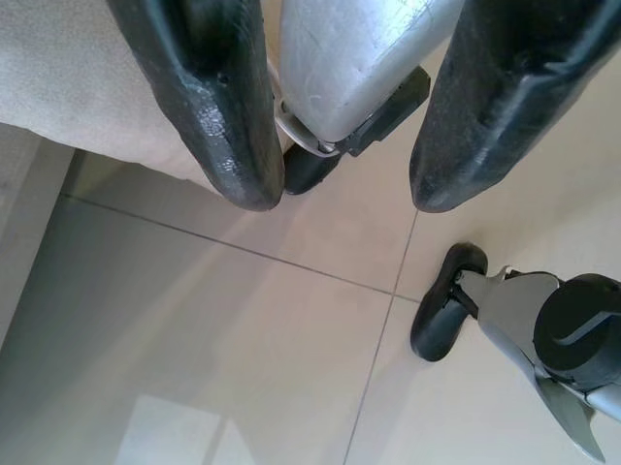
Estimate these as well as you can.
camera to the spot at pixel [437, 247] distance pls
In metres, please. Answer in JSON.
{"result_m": 0.676}

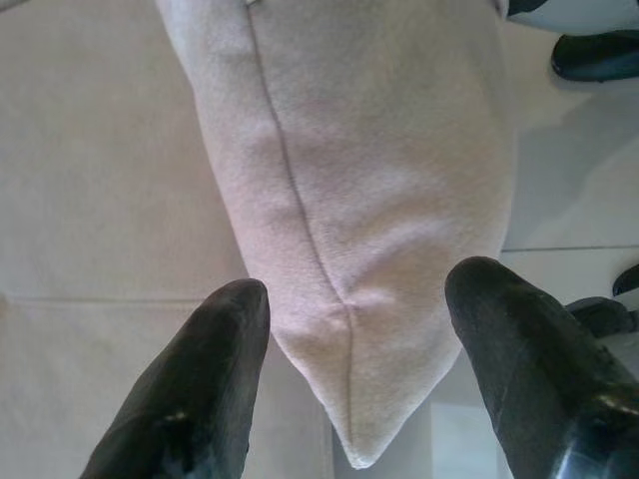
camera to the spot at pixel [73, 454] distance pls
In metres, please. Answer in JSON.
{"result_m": 0.359}

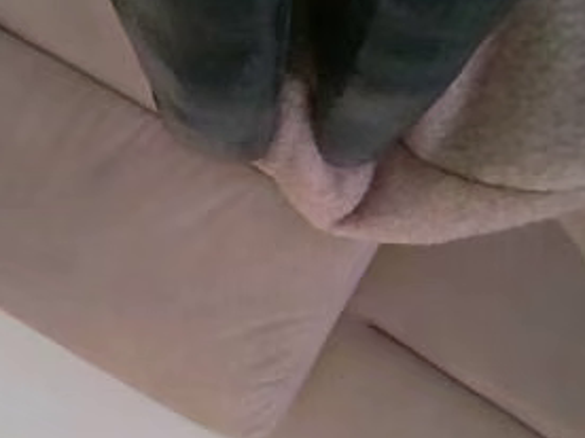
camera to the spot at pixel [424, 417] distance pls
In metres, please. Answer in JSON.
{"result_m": 0.891}

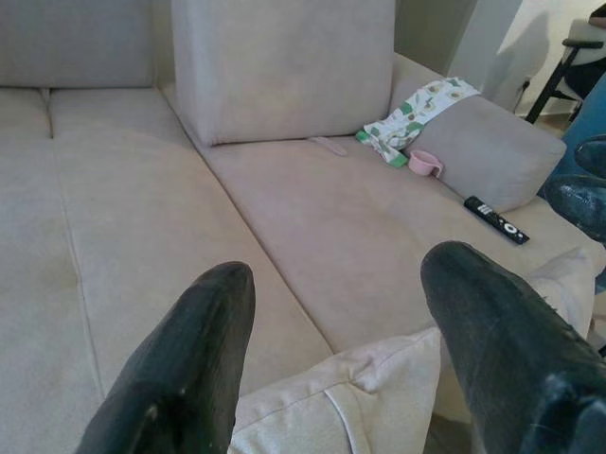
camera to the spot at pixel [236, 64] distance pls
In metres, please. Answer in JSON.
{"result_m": 0.836}

